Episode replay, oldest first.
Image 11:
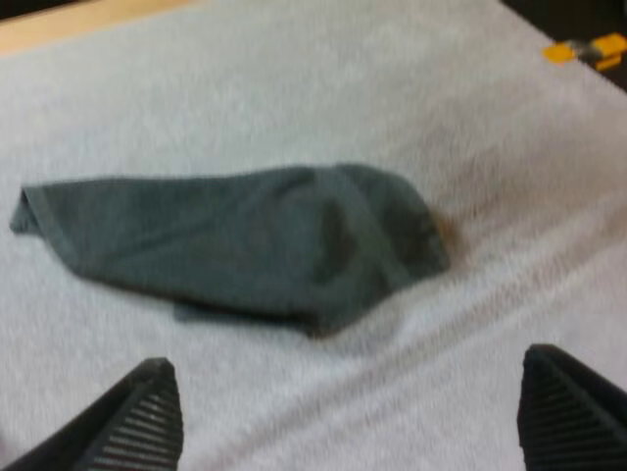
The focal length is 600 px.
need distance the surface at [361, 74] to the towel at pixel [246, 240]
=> ~272 mm
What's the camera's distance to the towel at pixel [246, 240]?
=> ~467 mm
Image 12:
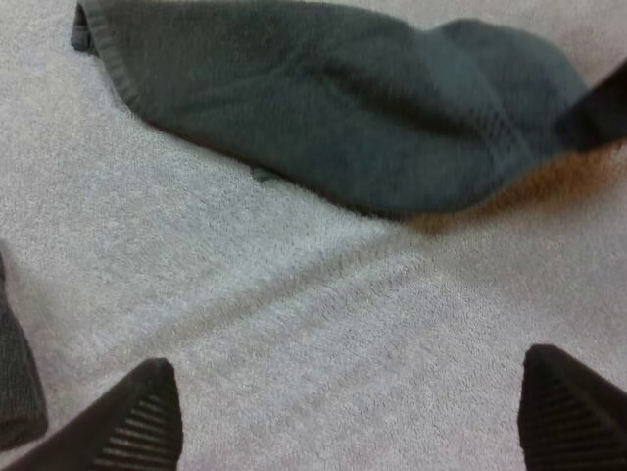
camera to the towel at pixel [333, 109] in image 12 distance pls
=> ~411 mm
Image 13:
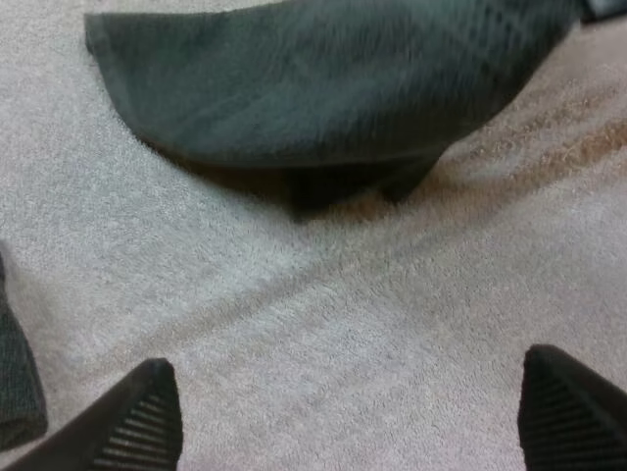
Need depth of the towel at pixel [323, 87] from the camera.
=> ~333 mm
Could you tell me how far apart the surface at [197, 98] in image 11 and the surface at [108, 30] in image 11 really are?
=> ~137 mm
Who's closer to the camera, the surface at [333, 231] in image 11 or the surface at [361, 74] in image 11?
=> the surface at [333, 231] in image 11
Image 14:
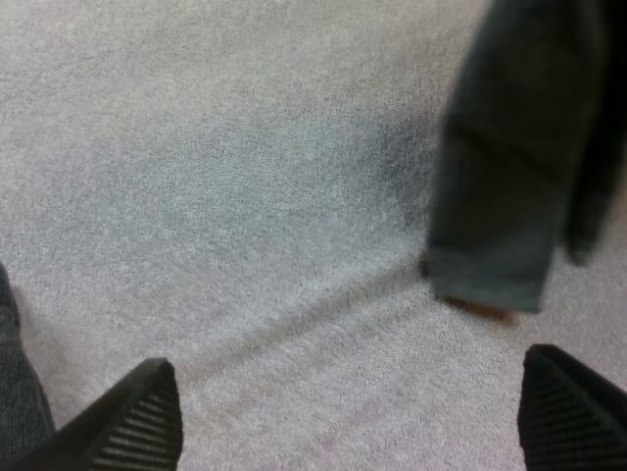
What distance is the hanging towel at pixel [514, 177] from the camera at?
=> ~339 mm
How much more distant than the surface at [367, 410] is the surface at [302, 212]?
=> ~58 mm
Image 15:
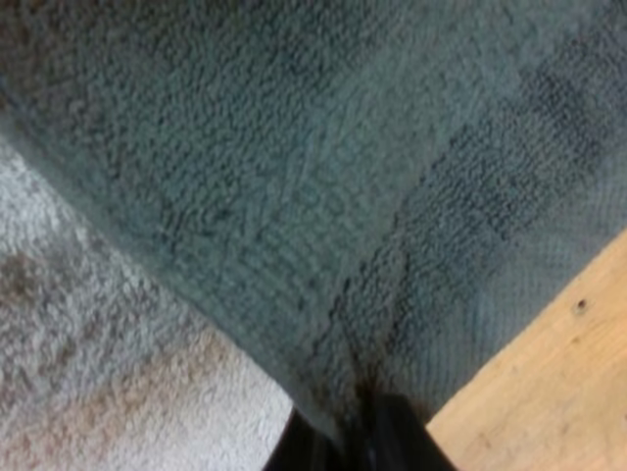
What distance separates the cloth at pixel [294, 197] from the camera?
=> ~111 mm
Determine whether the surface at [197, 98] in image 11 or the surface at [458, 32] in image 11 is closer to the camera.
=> the surface at [197, 98] in image 11
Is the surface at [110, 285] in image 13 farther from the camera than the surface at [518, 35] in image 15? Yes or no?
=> yes
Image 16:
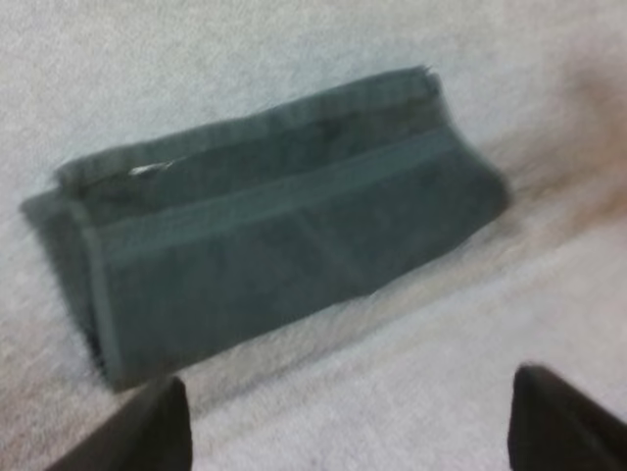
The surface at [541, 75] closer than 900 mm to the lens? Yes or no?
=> yes
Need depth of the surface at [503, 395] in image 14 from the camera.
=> ~386 mm
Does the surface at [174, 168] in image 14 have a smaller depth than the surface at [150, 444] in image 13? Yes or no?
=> no
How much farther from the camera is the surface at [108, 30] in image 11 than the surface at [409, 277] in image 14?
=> 215 mm
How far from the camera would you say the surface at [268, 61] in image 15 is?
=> ~108 mm
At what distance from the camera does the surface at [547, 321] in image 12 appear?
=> ~402 mm
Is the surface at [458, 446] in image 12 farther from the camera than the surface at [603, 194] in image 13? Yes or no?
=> no
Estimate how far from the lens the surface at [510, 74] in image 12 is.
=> ~373 mm
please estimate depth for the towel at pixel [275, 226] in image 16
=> ~385 mm
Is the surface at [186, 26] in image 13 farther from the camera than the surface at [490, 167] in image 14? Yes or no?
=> yes
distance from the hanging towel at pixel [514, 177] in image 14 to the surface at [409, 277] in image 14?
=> ~108 mm
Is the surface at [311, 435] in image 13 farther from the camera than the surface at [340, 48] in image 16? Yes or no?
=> no
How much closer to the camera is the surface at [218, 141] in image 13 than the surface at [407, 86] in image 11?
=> 258 mm
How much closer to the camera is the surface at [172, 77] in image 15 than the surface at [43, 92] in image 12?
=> 315 mm
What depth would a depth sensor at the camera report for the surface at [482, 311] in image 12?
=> ~398 mm
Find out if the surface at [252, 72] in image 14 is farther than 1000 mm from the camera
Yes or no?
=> no
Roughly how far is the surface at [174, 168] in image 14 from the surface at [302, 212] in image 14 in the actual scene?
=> ~98 mm
